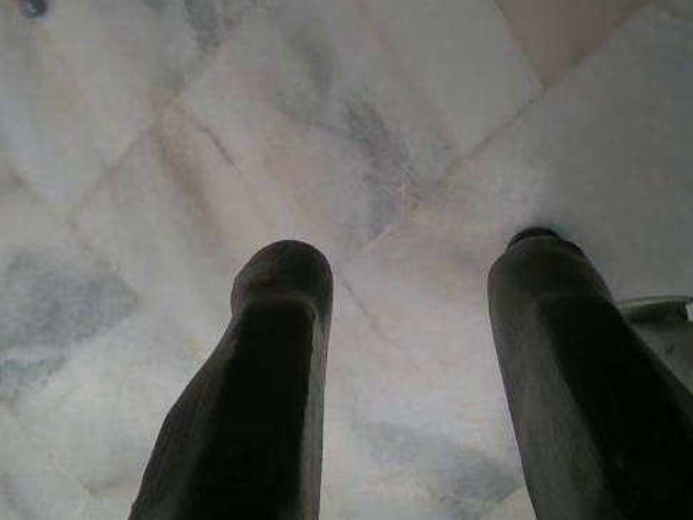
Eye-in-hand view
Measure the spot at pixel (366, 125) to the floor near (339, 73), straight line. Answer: Around 64 mm, point to point.
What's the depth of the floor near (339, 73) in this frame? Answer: About 625 mm from the camera.
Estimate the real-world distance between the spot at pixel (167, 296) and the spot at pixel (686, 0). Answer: Around 632 mm, point to point.
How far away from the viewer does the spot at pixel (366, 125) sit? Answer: I'd estimate 623 mm.
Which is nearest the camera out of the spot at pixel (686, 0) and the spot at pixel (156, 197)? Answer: The spot at pixel (686, 0) is nearer.
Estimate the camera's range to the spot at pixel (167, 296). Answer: 684 mm or so.
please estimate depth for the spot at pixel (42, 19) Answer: Estimated at 675 mm.
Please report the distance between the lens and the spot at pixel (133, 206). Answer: About 675 mm.
